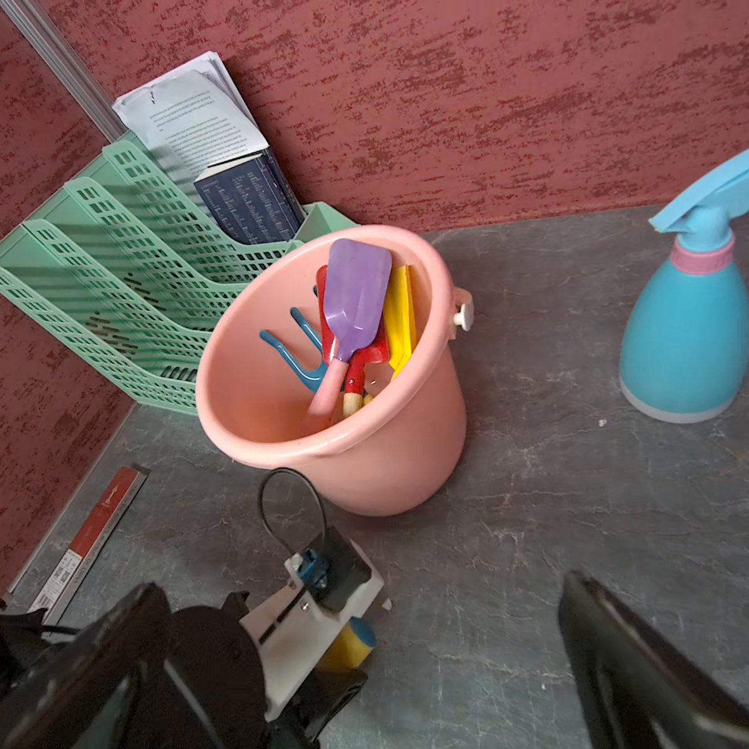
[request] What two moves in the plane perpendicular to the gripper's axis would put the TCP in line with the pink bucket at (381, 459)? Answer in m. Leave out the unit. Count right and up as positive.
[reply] +0.014, -0.097
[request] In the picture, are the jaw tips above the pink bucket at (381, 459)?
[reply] No.
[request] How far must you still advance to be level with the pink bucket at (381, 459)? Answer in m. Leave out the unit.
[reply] 0.173
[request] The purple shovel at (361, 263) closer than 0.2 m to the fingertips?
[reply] No.
